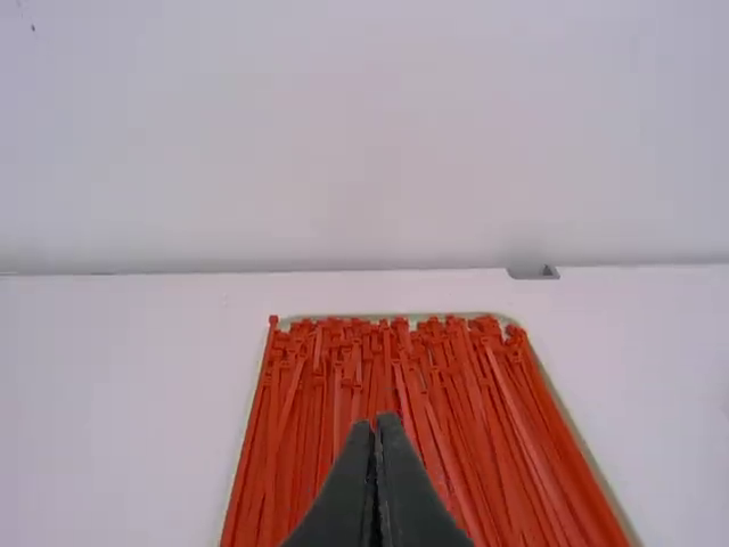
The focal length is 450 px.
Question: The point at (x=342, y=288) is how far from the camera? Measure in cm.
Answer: 54.8 centimetres

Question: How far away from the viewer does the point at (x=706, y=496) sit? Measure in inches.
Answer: 12.4 inches

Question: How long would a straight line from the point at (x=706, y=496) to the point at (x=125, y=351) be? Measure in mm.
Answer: 506 millimetres

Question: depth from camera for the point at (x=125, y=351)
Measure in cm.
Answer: 43.8 centimetres

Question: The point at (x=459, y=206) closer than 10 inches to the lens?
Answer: No

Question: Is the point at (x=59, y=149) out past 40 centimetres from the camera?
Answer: Yes

